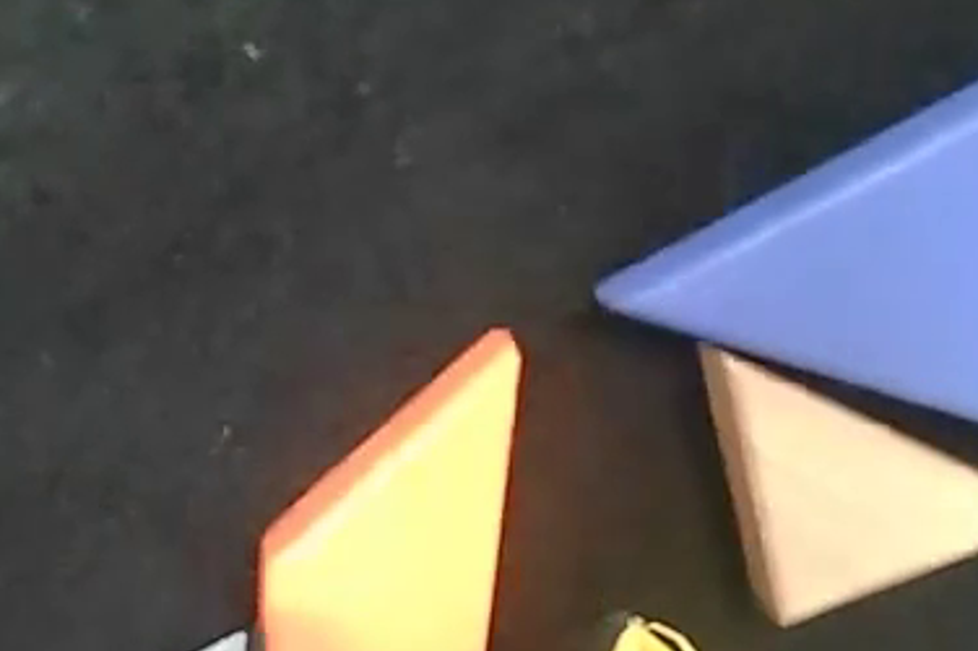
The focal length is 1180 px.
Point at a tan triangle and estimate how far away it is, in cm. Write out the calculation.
Pixel: (844, 496)
Endpoints: (789, 627), (885, 424)
Apparent span = √((885 - 789)² + (627 - 424)²) = 225 px
Actual span ≈ 2.5 cm
Depth = focal length × actual span / apparent span = 1180 × 2.5 / 225 = 13.1 cm
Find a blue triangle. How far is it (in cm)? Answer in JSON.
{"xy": [922, 272], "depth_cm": 12.3}
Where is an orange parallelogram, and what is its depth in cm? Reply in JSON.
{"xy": [388, 615], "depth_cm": 13.2}
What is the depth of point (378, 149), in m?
0.117
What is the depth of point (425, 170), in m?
0.118
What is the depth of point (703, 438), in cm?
13.4
